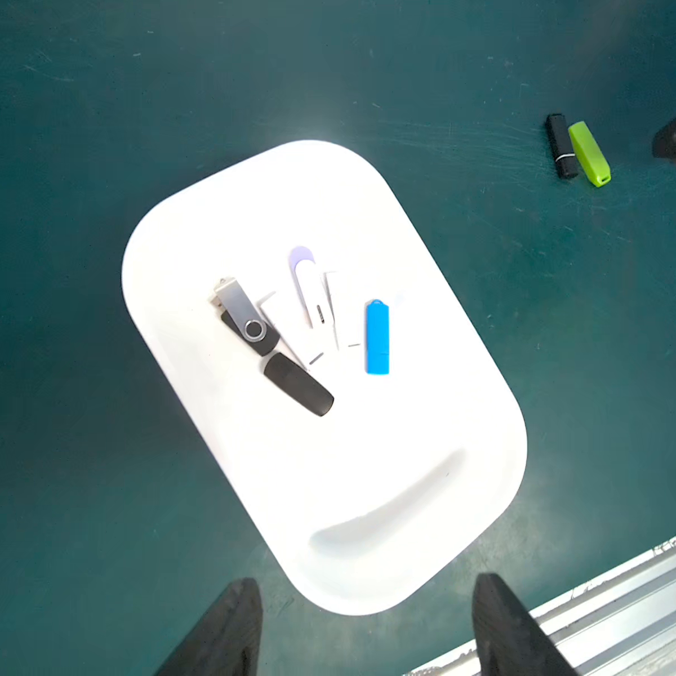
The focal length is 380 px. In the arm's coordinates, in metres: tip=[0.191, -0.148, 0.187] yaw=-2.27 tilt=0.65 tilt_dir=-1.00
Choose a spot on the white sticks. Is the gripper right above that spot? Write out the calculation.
White sticks: pixel (343, 309)
Where the gripper would land: (316, 470)
Gap right in the picture ≈ 0.018 m
Gap up in the picture ≈ 0.108 m
Picture right, in the arm's axes = (cos(yaw), sin(yaw)) = (cos(-2.27), sin(-2.27)) = (-0.644, -0.765)
Picture up, in the arm's axes = (-sin(yaw), cos(yaw)) = (0.765, -0.644)
Move = gap right · picture right + gap up · picture up = 0.018 · (-0.644, -0.765) + 0.108 · (0.765, -0.644) = (0.071, -0.083) m
Goal = tip + move = (0.191, -0.148) + (0.071, -0.083) = (0.262, -0.231) m
Distance to move = √(0.071² + (-0.083)²) = 0.109 m
Lined up (within 0.02 m)? 0.109 ≥ 0.02, so no
